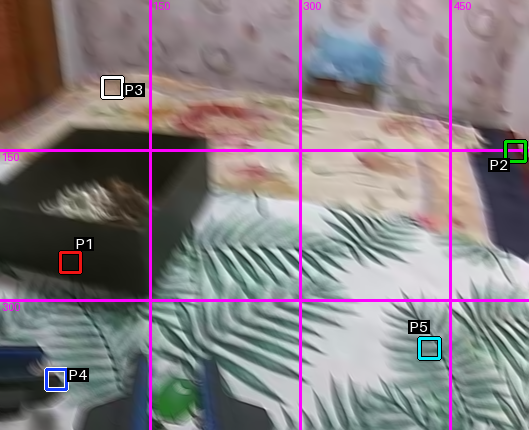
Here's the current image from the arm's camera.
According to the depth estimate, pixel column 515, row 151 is 1.20m from the camera.
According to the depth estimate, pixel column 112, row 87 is 1.38m from the camera.
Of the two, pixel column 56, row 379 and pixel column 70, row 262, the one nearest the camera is pixel column 56, row 379.
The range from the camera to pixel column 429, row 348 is 0.25m.
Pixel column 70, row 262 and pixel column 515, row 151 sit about 1.31m from each other.
